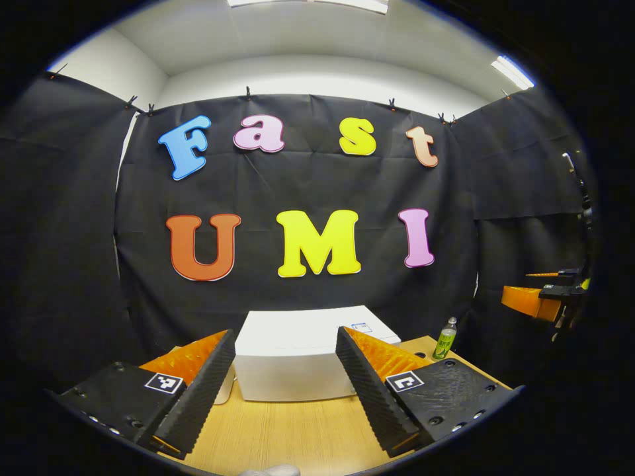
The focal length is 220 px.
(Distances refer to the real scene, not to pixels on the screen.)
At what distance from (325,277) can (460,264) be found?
0.72 metres

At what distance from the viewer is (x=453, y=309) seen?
0.88 metres

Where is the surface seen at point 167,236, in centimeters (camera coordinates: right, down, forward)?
(-55.8, -0.9, 63.6)

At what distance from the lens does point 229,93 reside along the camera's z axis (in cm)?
71.8

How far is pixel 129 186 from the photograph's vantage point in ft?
1.84

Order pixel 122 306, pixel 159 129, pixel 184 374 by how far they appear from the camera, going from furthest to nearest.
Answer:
pixel 159 129
pixel 122 306
pixel 184 374

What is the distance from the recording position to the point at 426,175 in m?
0.89

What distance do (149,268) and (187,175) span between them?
443mm

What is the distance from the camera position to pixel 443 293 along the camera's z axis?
871mm

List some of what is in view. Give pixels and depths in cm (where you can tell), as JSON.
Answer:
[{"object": "green bottle", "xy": [446, 338], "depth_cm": 52.3}, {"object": "white microwave", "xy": [291, 350], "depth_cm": 38.3}, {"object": "wooden table", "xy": [291, 436]}]

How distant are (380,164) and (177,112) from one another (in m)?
0.98

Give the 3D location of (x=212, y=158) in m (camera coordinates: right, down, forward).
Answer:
(-0.411, -0.367, 0.711)

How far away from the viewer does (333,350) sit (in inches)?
15.14

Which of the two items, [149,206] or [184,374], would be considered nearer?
[184,374]

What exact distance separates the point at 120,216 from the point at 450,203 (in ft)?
4.89

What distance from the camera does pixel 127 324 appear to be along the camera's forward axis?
1.649 feet

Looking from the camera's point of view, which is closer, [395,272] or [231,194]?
[231,194]

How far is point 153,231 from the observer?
0.61 metres
